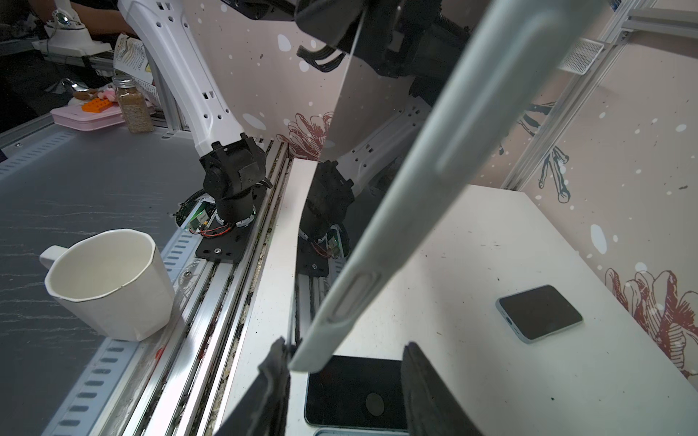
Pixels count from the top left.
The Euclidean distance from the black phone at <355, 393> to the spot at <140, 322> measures 26.2 centimeters.
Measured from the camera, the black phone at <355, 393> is 30.5 centimeters away.
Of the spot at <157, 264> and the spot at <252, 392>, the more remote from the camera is the spot at <157, 264>.
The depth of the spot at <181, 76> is 32.9 centimeters.
